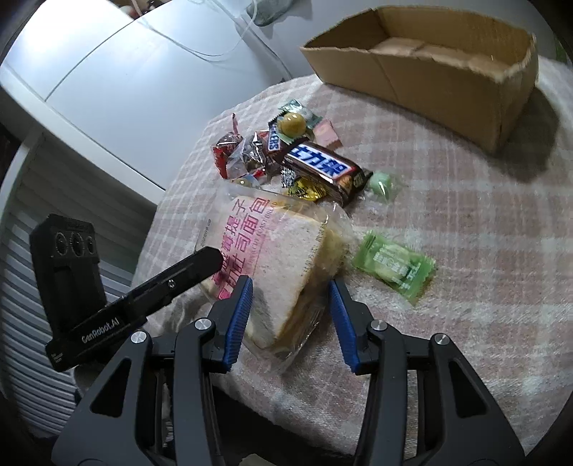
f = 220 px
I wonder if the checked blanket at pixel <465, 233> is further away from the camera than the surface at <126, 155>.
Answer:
No
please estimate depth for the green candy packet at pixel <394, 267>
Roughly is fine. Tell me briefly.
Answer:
Estimated at 0.11 m.
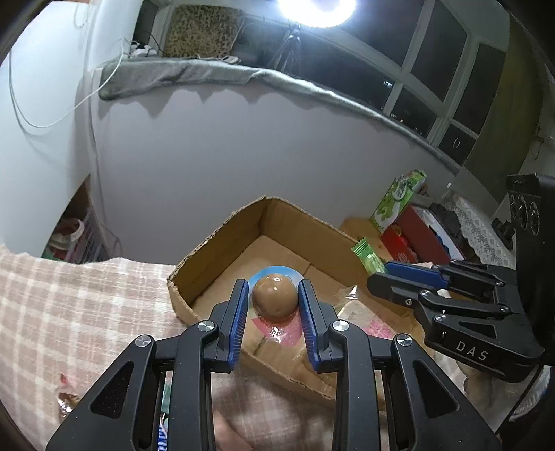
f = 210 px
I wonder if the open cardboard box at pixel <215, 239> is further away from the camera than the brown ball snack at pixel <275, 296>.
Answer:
Yes
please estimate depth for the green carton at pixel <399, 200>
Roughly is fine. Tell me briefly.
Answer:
Estimated at 0.76 m.
